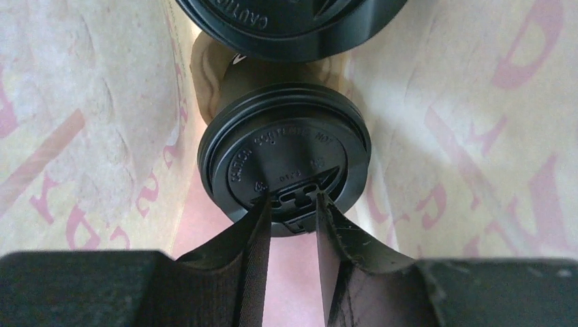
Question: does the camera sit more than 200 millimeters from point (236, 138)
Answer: No

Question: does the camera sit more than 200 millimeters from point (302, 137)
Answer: No

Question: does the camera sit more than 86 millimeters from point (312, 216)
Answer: Yes

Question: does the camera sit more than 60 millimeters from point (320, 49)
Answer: Yes

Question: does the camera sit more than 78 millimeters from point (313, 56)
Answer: Yes

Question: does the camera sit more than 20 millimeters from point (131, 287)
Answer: Yes

